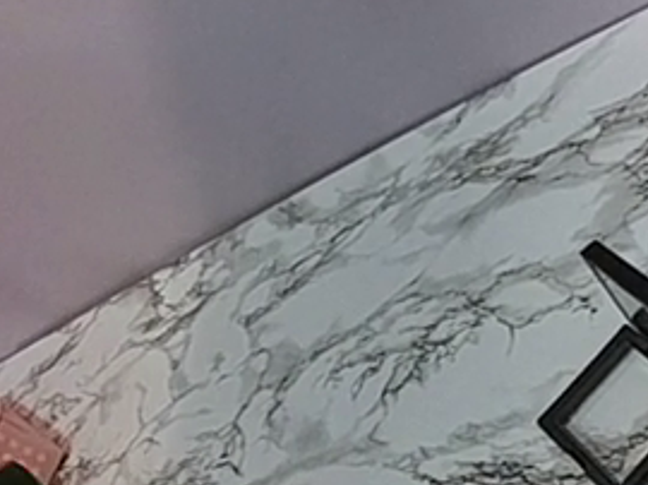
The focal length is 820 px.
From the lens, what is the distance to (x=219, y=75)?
615 mm

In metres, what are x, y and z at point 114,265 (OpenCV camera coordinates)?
(-0.212, 0.023, 0.809)

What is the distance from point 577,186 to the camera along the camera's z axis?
0.487m

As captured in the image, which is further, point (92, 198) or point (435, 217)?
point (92, 198)

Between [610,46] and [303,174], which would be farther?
[303,174]

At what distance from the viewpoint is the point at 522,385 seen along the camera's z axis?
43.6 centimetres

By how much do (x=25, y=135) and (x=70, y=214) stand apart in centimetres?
10.3

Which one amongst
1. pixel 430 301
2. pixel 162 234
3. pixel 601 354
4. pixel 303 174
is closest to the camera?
pixel 601 354

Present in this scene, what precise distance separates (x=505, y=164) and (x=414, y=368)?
154 mm

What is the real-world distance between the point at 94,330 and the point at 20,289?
10.6 centimetres

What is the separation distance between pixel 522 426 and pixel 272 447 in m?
0.194

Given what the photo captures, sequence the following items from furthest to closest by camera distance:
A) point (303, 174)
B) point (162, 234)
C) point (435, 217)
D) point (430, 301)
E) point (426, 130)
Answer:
point (162, 234) → point (303, 174) → point (426, 130) → point (435, 217) → point (430, 301)

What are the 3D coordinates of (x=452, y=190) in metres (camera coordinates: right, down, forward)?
(0.089, -0.036, 0.565)

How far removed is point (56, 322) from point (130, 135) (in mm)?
326

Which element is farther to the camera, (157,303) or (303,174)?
(157,303)

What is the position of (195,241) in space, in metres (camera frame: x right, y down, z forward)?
(-0.121, -0.001, 0.770)

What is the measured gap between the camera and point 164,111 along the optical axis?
0.650m

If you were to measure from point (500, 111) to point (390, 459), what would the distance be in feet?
0.858

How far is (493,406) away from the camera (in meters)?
0.443

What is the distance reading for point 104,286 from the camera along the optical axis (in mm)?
840

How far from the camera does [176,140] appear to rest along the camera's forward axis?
26.41 inches

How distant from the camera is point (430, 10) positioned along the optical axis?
55.4 cm

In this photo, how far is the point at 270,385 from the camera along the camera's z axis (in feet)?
1.925
